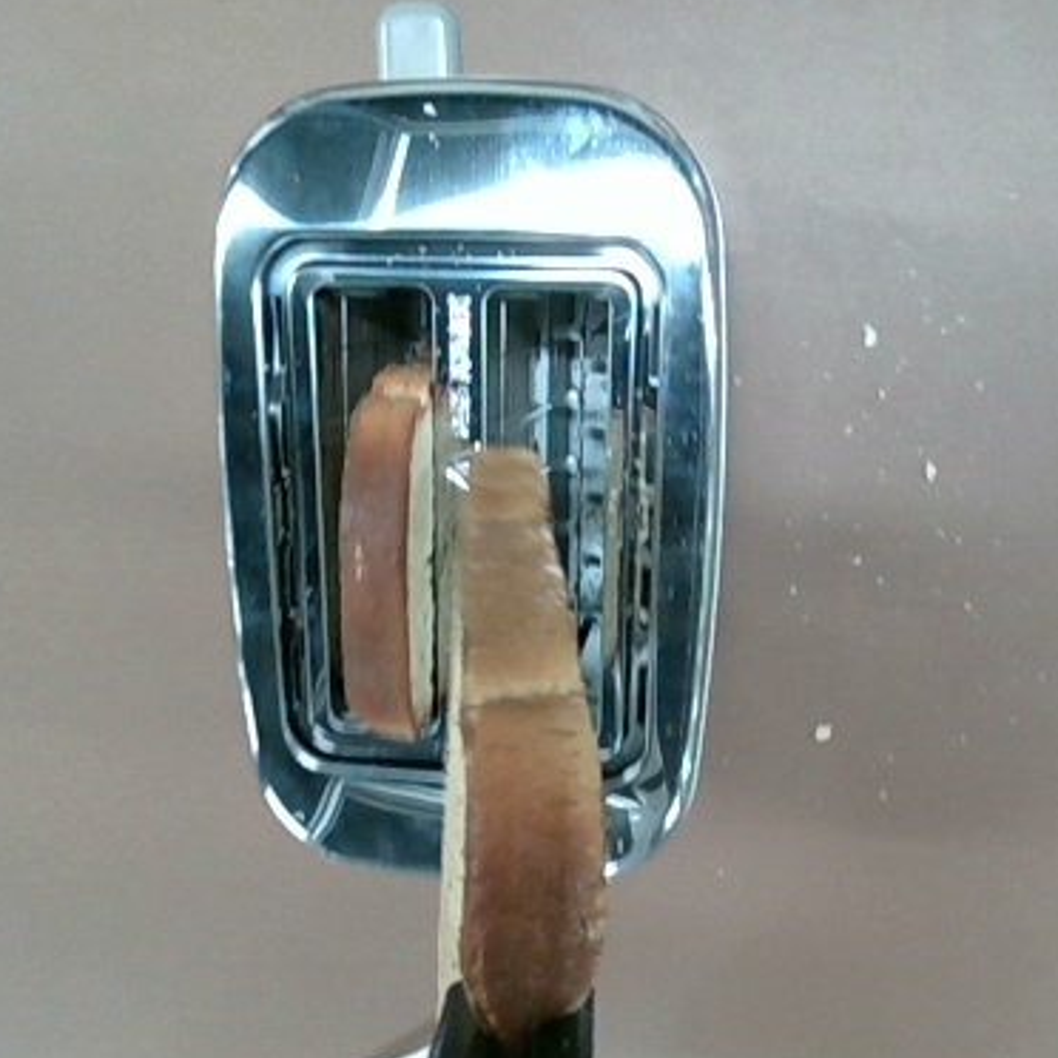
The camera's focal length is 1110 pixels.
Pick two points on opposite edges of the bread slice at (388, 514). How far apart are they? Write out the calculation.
Physical span ≈ 10.8 cm
Endpoints: (388, 368), (388, 738)
Apparent span = 738 - 368 = 370 px
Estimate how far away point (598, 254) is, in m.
0.31
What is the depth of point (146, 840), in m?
0.59
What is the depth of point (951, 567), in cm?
50.1
